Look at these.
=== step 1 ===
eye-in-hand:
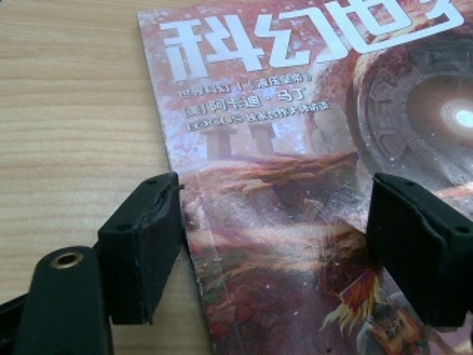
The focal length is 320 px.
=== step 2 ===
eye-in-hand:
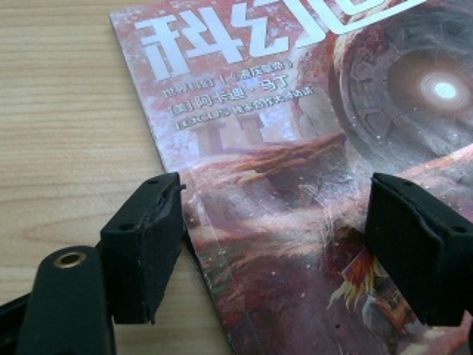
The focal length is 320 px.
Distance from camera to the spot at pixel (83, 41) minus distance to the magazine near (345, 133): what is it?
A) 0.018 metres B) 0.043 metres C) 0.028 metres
B
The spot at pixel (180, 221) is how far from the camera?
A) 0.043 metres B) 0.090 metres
B
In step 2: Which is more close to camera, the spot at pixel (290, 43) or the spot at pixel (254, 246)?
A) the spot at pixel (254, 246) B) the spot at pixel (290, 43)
A
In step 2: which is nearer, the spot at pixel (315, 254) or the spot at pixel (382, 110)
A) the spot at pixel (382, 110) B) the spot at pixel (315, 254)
B
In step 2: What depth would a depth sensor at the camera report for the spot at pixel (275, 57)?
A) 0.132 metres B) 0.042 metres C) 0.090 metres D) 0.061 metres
A
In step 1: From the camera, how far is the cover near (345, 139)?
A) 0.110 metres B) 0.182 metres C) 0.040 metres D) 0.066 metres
A
